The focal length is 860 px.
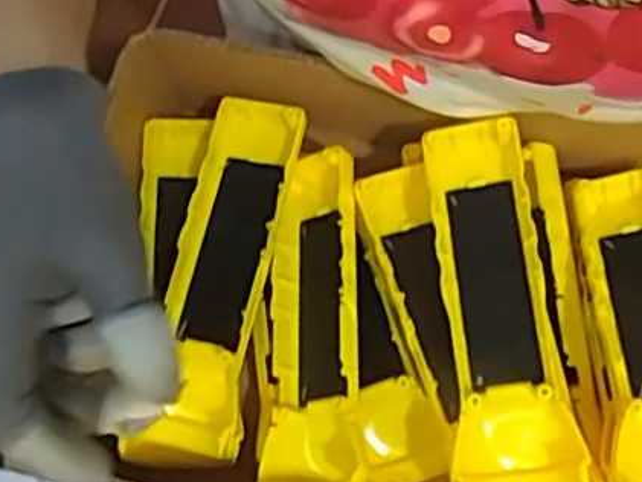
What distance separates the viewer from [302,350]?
393mm

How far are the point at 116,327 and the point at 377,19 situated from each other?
13.7cm

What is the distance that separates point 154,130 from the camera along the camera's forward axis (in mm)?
425

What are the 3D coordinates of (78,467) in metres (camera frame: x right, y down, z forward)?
(-0.080, 0.075, 0.283)

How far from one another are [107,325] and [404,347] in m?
0.15

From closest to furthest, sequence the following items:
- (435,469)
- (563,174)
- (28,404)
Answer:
(28,404) → (435,469) → (563,174)

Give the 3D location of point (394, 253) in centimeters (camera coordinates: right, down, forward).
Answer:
(3.4, 0.6, 39.4)

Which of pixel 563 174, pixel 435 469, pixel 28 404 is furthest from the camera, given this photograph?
pixel 563 174

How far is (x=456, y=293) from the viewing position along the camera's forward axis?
370 millimetres

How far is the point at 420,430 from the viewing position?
38.5cm

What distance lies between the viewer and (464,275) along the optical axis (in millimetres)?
380

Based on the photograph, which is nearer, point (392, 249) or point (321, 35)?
point (321, 35)

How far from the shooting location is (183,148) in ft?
1.42

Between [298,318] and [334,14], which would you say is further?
[298,318]

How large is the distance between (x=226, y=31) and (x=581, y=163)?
0.816 ft

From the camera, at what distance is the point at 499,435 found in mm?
353

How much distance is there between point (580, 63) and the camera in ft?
0.92

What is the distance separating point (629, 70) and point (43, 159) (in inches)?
7.79

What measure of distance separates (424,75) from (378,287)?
102 mm

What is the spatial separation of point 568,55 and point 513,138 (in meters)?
0.10

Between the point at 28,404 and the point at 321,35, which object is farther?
the point at 321,35

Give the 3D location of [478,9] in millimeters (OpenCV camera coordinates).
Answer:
(50, -74, 276)

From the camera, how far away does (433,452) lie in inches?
14.90
